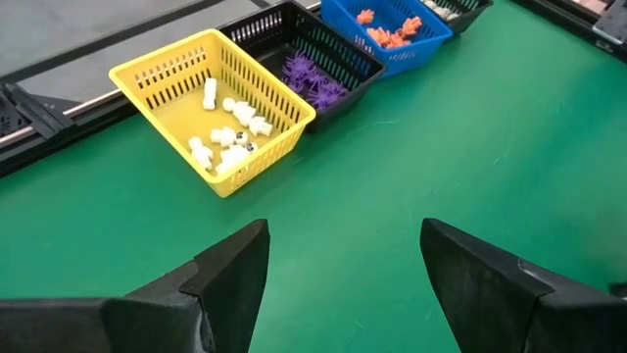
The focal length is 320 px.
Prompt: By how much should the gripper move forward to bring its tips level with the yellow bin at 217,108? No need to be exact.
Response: 9 in forward.

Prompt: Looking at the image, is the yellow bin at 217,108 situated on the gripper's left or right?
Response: The yellow bin at 217,108? left.

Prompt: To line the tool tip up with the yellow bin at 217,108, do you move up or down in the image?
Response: Up, in the camera frame.

